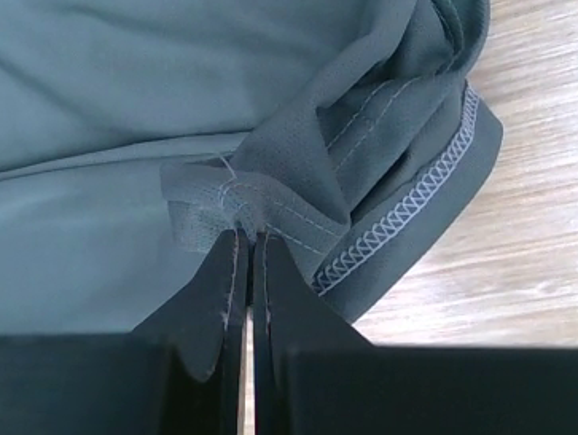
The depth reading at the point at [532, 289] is 23.9cm.
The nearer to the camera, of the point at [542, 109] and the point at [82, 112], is the point at [542, 109].
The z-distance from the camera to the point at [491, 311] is 24.5cm.
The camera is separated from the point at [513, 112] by 22.4cm.
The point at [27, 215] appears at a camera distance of 29.5cm.
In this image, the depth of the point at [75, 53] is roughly 26.1cm.
